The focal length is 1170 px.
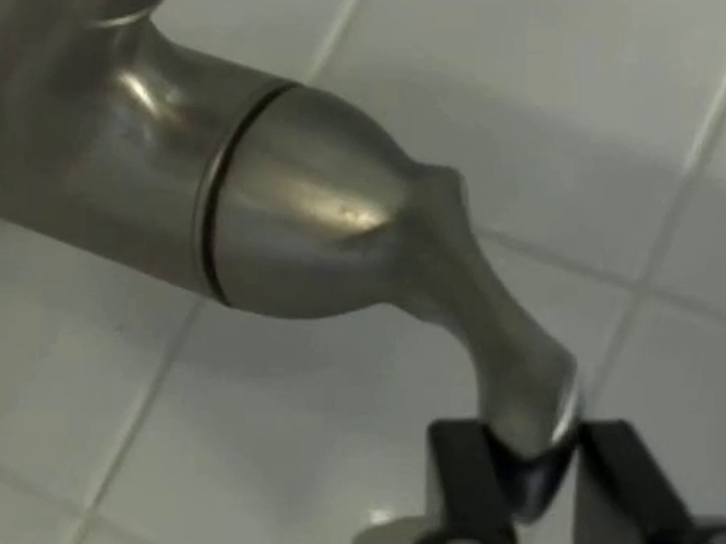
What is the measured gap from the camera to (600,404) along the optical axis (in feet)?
0.942

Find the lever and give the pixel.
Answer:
[489, 326]

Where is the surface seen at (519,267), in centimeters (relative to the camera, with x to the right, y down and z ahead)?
(4.0, -0.1, 30.5)

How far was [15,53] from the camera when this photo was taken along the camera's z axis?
0.765ft

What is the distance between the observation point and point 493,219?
0.312m

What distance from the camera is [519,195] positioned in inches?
12.30

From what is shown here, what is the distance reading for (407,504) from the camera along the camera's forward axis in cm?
29.2

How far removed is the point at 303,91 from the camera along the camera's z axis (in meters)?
0.253

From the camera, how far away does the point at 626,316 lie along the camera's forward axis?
0.959 feet

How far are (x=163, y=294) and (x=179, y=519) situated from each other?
0.066 metres

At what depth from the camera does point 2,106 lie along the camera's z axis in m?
0.249

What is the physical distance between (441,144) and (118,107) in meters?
0.109

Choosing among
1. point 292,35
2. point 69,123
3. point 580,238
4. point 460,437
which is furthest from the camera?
point 292,35

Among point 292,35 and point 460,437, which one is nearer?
point 460,437

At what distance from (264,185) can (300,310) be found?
2.7 cm

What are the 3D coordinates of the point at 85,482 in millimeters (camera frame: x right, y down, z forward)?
(-77, 59, 320)

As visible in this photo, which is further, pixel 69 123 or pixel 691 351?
pixel 691 351
